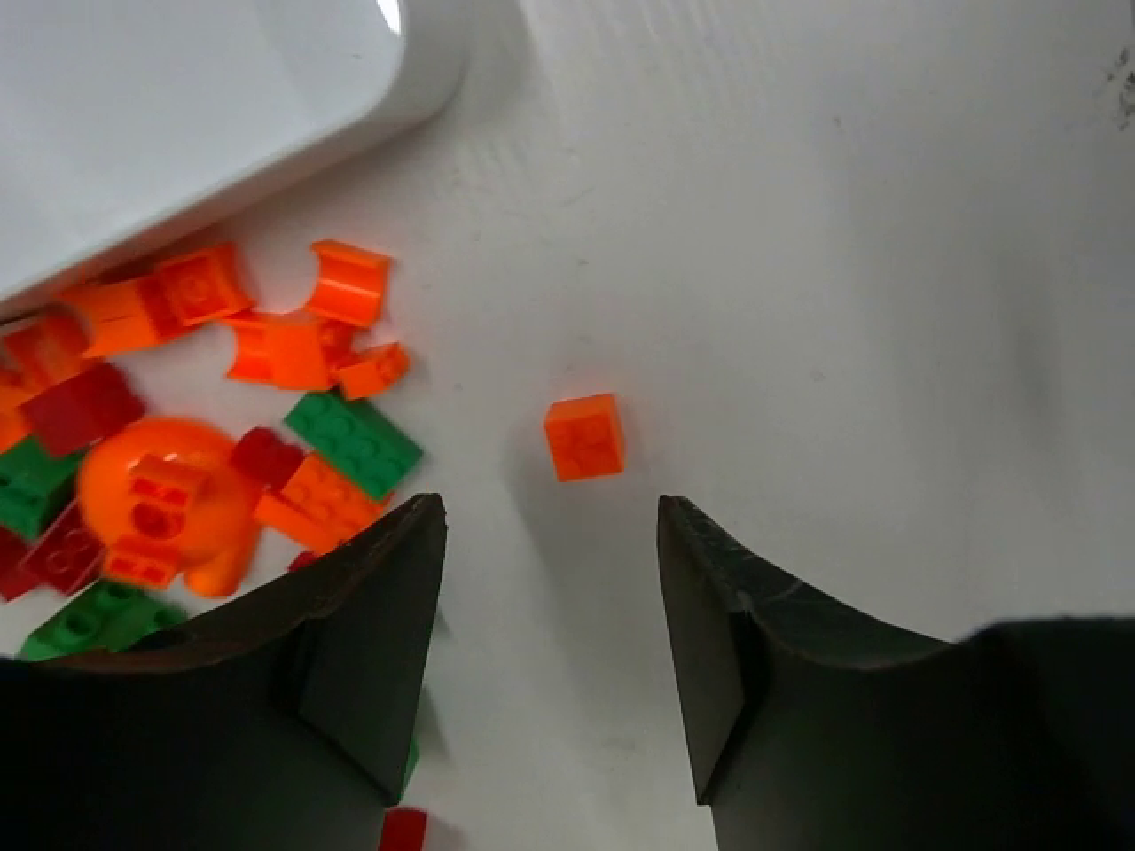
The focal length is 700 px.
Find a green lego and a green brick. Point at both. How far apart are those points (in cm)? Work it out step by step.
Green lego: at (352, 435), depth ≈ 17.1 cm
Green brick: at (38, 483), depth ≈ 18.1 cm
Offset in the image plane ≈ 8.7 cm
Depth offset = 18.1 − 17.1 = 1.0 cm
Distance = √(offset in the image plane² + depth offset²) = √(8.7² + 1.0²) = 8.8 cm
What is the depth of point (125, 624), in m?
0.203
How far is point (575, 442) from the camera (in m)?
0.160
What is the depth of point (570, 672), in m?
0.206
